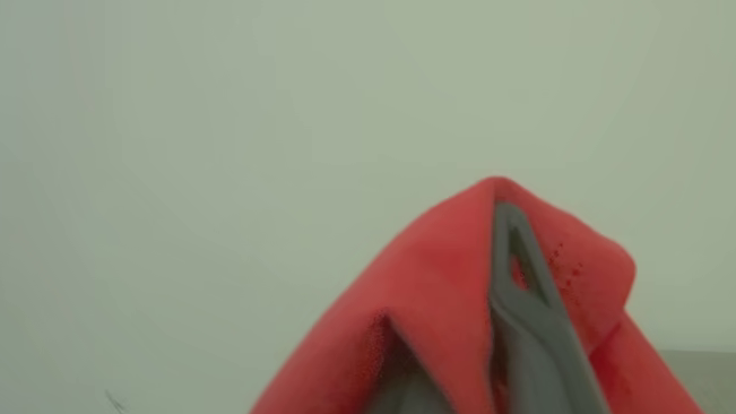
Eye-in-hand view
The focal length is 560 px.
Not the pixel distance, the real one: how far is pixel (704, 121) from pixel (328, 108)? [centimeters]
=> 38.0 centimeters
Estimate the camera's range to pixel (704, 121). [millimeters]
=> 499 millimeters
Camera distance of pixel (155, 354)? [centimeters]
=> 74.7 centimeters
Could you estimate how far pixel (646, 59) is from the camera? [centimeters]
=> 49.6 centimeters
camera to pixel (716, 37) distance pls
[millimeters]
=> 473 millimeters
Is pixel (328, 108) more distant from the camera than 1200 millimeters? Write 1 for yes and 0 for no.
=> 0
